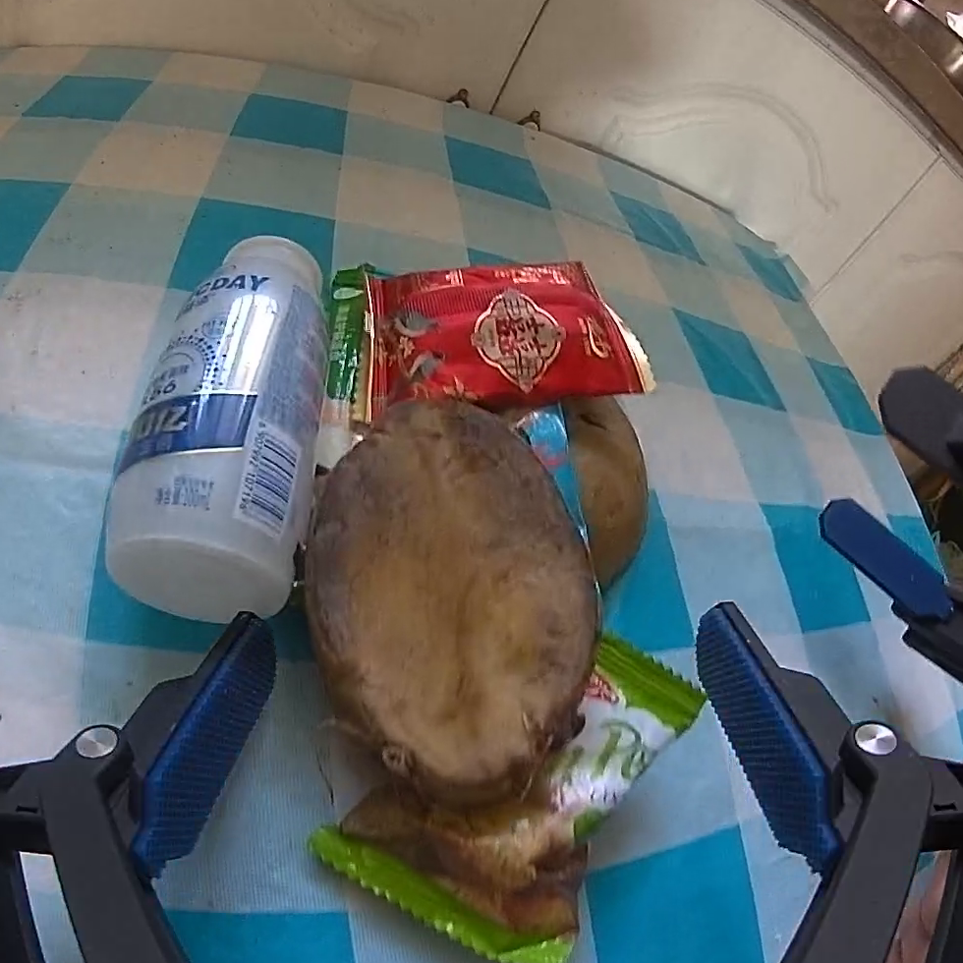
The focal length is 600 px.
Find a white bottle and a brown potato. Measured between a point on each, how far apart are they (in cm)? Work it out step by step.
White bottle: at (211, 492), depth ≈ 9.6 cm
Brown potato: at (452, 594), depth ≈ 11.5 cm
Gap across the image ≈ 4.6 cm
Depth gap = 11.5 − 9.6 = 1.9 cm
Distance = √(gap across the image² + depth gap²) = √(4.6² + 1.9²) = 5.0 cm
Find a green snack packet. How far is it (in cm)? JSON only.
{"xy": [490, 875], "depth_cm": 9.2}
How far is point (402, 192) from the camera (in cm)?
25.0
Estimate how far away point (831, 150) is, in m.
0.40
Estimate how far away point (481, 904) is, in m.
0.09
